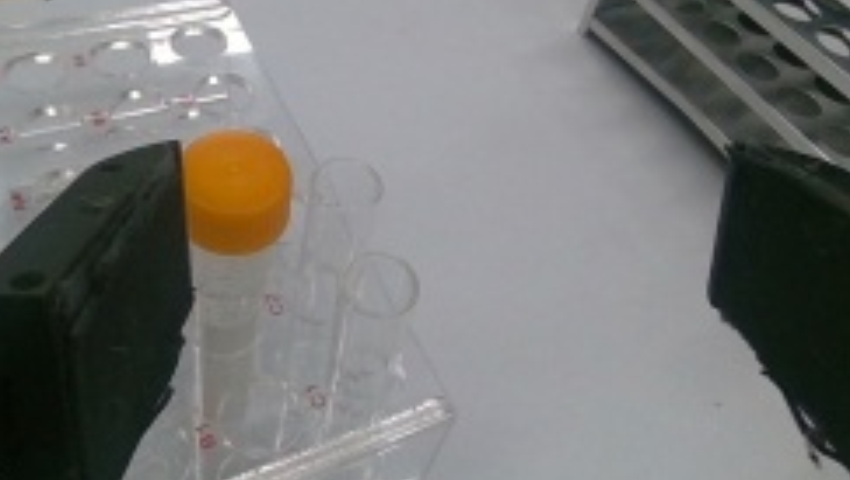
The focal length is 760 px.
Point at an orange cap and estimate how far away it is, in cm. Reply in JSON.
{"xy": [236, 169], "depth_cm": 13.3}
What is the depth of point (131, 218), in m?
0.080
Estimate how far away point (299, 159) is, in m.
0.210
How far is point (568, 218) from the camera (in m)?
0.305
